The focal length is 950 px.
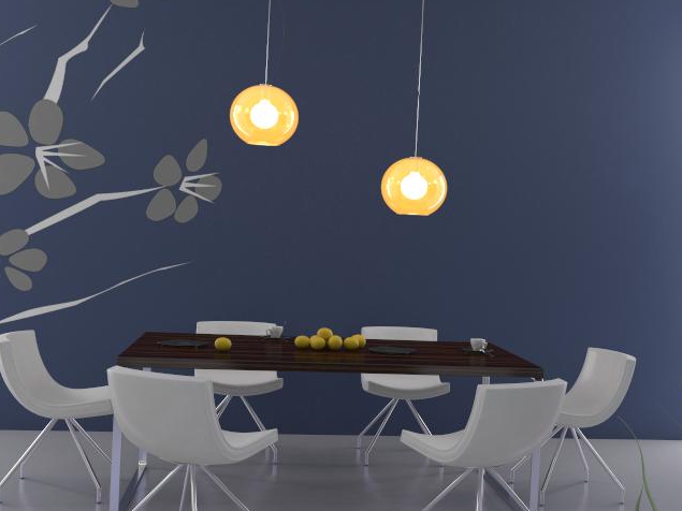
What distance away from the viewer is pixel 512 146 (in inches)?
265

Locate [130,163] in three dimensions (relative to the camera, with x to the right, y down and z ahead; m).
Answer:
(-1.40, -0.62, 6.53)

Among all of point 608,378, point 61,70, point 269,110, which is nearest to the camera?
point 269,110

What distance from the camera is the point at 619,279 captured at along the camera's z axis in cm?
683

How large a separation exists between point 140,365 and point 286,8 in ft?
10.1

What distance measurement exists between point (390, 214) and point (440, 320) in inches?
32.9

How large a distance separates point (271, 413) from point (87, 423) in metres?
1.22

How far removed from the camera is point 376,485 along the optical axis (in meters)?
5.35

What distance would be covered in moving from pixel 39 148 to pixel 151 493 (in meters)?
3.15

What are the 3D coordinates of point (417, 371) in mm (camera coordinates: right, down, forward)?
(371, 565, 4607)

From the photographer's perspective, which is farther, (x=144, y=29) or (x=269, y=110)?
(x=144, y=29)

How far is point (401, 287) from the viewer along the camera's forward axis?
670cm

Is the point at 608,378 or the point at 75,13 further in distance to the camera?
the point at 75,13

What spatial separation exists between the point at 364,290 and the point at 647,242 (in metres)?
2.11

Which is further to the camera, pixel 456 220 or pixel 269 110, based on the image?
pixel 456 220

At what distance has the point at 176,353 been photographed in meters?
4.68

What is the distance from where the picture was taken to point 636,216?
6828mm

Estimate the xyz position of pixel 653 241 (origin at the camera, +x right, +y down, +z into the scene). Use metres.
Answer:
(2.30, -0.11, 6.85)

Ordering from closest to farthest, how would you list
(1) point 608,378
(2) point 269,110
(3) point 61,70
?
1. (2) point 269,110
2. (1) point 608,378
3. (3) point 61,70

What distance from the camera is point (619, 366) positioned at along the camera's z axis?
17.2 feet

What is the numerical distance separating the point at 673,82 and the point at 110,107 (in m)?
4.00

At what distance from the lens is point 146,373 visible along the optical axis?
3900mm

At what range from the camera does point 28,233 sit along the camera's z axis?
21.3 feet
